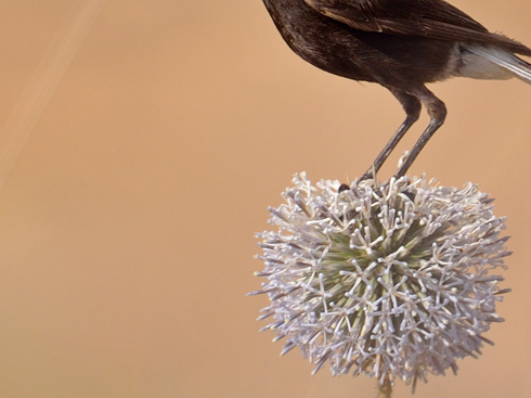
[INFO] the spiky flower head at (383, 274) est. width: 66 mm
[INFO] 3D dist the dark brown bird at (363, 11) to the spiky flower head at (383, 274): 70 mm
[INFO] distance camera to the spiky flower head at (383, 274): 306 mm
